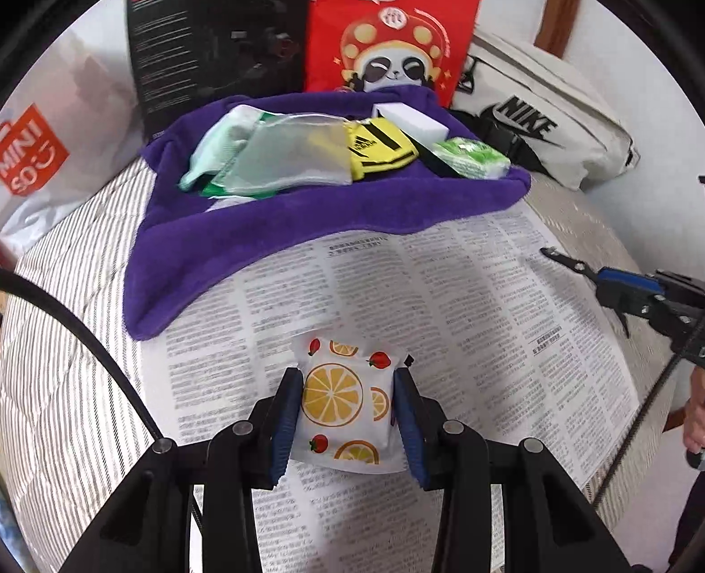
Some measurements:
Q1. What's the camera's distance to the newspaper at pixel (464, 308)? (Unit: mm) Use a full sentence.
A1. The newspaper at pixel (464, 308) has a depth from the camera of 178 mm.

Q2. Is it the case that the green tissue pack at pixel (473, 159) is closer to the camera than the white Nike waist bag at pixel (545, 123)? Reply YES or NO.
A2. YES

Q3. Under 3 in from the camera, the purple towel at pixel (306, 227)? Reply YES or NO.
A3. NO

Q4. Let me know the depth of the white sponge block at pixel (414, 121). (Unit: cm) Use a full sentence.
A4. In this image, the depth of the white sponge block at pixel (414, 121) is roughly 26.4 cm.

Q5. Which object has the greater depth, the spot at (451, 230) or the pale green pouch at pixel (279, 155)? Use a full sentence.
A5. Comparing how far the spot at (451, 230) and the pale green pouch at pixel (279, 155) are from the camera, the farther is the spot at (451, 230).

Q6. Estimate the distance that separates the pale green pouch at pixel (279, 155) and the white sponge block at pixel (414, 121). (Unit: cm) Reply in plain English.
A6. Straight-line distance, the pale green pouch at pixel (279, 155) to the white sponge block at pixel (414, 121): 16.9 cm.

